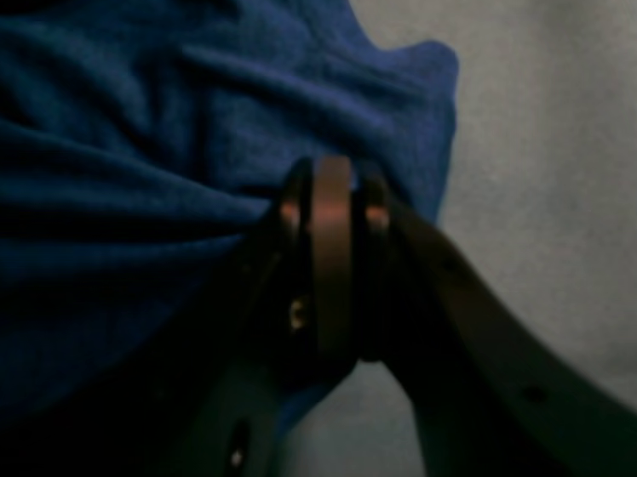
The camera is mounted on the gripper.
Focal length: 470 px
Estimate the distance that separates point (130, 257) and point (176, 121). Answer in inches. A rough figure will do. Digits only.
2

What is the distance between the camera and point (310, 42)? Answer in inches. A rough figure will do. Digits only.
6

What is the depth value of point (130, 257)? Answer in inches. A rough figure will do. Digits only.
6

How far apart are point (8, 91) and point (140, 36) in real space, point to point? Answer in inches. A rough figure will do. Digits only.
2

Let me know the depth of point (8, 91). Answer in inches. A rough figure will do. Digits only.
6

